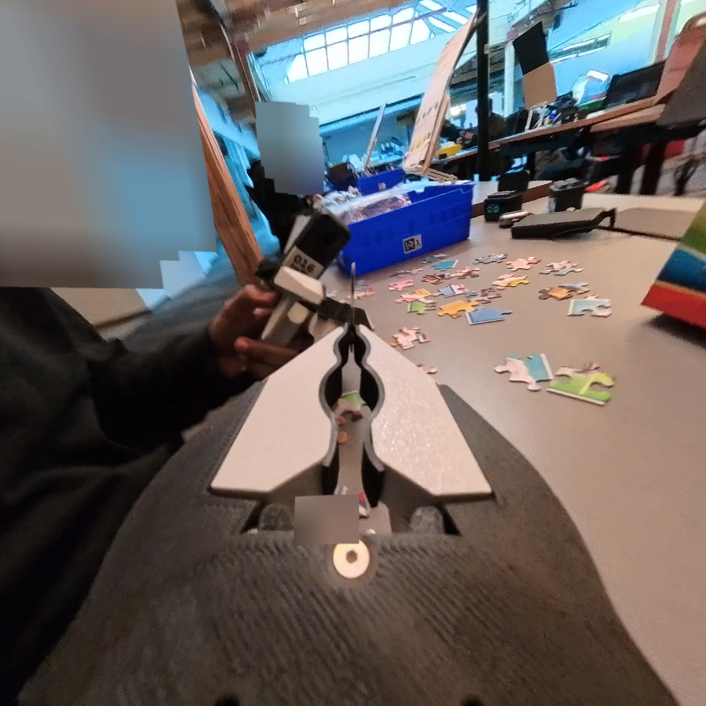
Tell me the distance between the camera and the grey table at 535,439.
about 20.6 cm
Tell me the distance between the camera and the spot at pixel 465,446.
about 7.4 cm
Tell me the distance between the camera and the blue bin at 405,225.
about 58.4 cm
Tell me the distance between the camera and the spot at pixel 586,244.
about 45.8 cm
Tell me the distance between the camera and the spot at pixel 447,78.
about 103.4 cm
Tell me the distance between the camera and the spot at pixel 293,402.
about 8.7 cm
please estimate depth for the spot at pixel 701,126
about 134.7 cm
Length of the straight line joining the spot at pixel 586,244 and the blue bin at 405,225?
about 30.0 cm
